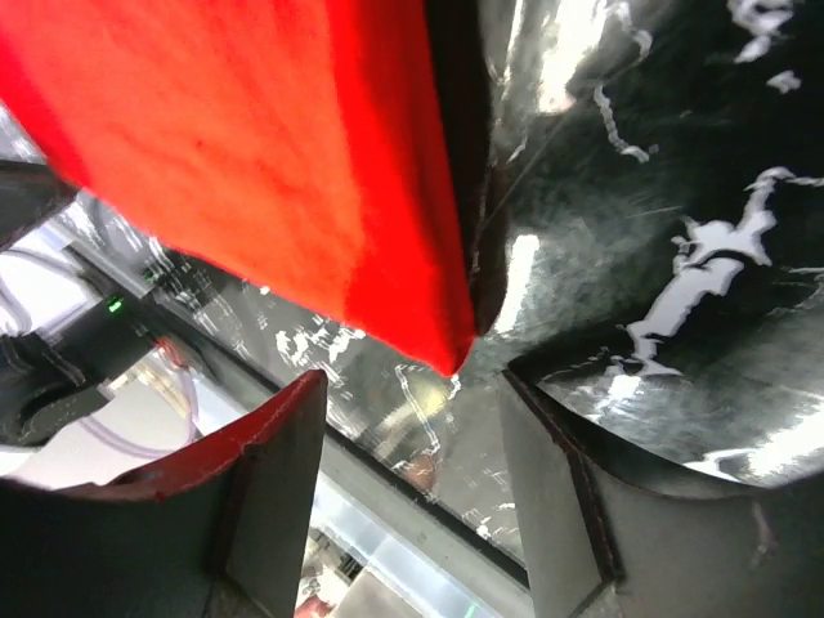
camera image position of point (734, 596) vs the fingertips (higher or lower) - lower
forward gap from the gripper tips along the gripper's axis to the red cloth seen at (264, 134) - 2.9 centimetres
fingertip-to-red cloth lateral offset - 3.4 centimetres to the left
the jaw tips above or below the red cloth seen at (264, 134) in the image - below
